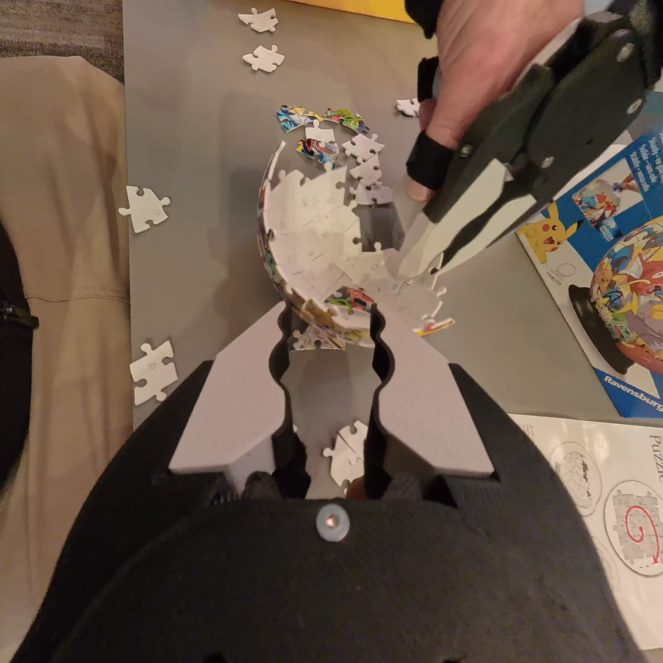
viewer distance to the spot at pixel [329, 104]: 10.9 inches
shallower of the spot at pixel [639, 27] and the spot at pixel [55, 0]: The spot at pixel [639, 27]
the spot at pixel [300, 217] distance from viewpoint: 7.4 inches
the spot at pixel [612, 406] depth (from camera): 9.5 inches
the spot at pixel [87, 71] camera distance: 9.6 inches
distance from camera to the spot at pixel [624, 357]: 8.8 inches
